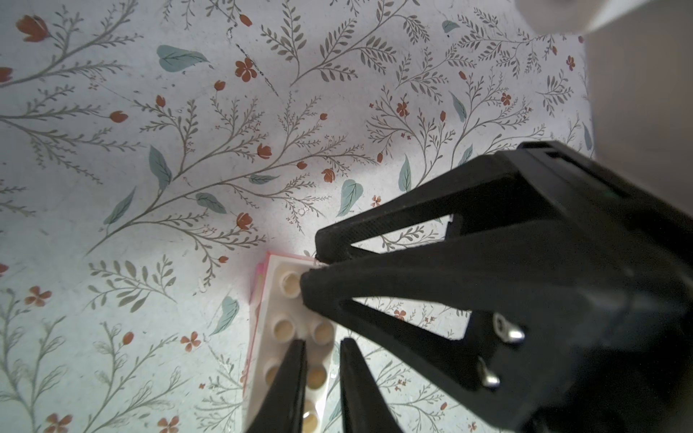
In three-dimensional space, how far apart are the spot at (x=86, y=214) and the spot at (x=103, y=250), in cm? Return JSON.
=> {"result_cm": 2.5}
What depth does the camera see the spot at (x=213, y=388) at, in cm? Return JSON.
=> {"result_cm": 17.8}
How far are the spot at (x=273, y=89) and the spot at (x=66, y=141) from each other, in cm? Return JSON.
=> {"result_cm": 14.1}
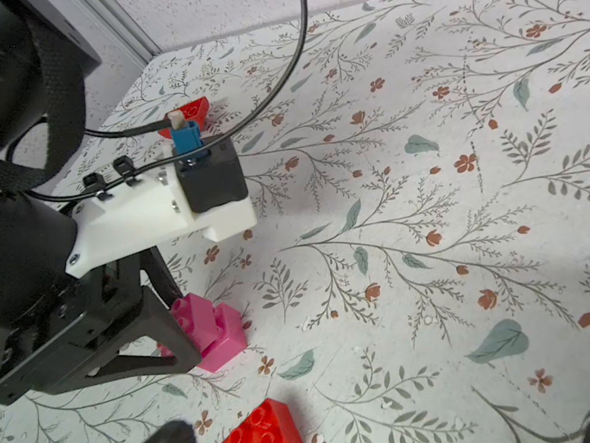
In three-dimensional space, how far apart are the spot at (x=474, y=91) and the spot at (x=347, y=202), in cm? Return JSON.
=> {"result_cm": 13.4}
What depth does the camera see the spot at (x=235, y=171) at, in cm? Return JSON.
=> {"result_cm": 23.1}
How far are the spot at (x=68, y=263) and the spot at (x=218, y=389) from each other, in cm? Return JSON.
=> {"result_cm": 13.5}
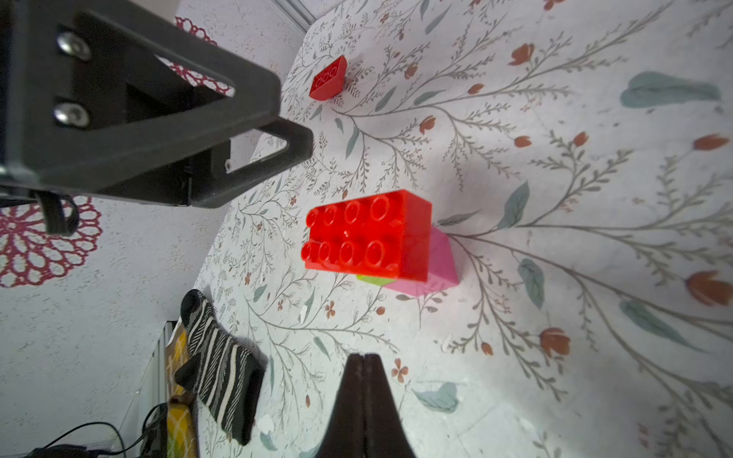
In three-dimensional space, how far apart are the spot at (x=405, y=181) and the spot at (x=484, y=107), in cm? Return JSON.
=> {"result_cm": 7.5}
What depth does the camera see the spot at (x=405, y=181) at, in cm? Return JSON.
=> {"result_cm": 21.4}
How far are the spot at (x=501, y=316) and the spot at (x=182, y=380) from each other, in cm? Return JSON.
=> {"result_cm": 44.5}
